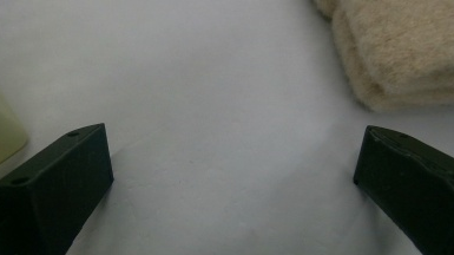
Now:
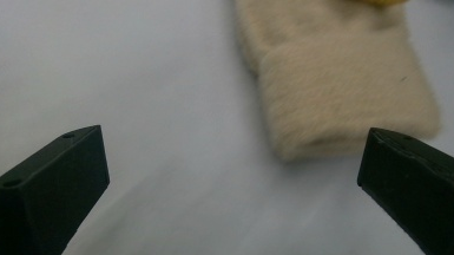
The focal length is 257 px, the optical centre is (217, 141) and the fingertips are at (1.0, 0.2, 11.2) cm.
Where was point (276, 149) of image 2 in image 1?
[367, 92]
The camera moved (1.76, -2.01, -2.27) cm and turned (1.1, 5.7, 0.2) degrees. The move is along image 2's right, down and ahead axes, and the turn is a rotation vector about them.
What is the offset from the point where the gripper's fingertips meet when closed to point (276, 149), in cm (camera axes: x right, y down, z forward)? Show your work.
In image 1: (367, 92)
Lens distortion: small
Without the rotation = (367, 92) rotated by (-1.1, -5.7, -0.2) degrees = (334, 99)
Parallax in x = 334 - 276 = 58 px
Pixels from centre = 334 - 217 = 117 px
Depth = (focal length * move right - pixels from centre * move ahead) / parallax = (257 * 1.76 - 117 * (-2.27)) / 58 = (452.32 - (-265.59)) / 58 = 717.91 / 58 = 12.4 cm
Right of the camera = (x - centre x) * depth / focal length = (276 - 217) * 12.4 / 257 = 2.8 cm
Down from the camera = (y - centre y) * depth / focal length = (149 - 141) * 12.4 / 257 = 0.4 cm
Offset = (right, down, depth) - fingertips = (2.8, 0.4, 12.4) - (1.0, 0.2, 11.2) = (1.8, 0.2, 1.2) cm
If I closed now, would that point be between the fingertips? maybe
